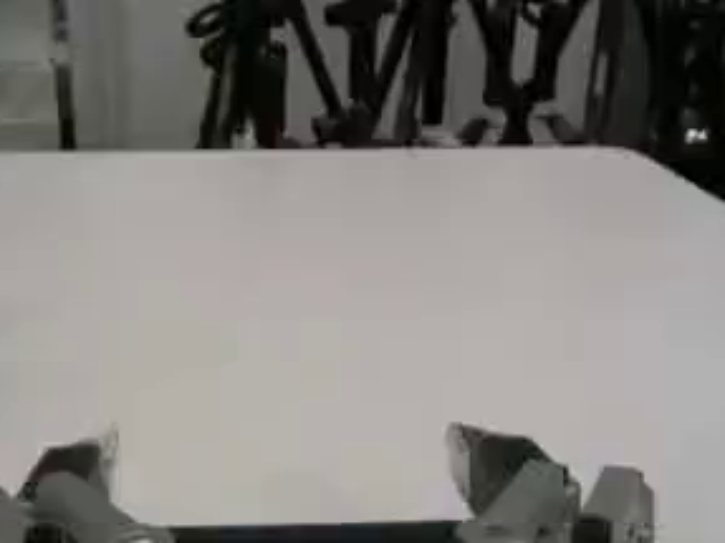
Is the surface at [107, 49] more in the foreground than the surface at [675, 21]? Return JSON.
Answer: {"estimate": false}
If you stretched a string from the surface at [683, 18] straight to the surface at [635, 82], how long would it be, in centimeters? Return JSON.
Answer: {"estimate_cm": 10.7}
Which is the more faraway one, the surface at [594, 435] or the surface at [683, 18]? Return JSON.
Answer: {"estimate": "surface at [683, 18]"}
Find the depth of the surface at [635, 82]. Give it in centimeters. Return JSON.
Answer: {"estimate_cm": 126.1}
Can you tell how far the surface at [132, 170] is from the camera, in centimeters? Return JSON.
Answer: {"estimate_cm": 60.5}
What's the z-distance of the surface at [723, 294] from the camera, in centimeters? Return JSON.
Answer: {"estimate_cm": 44.5}
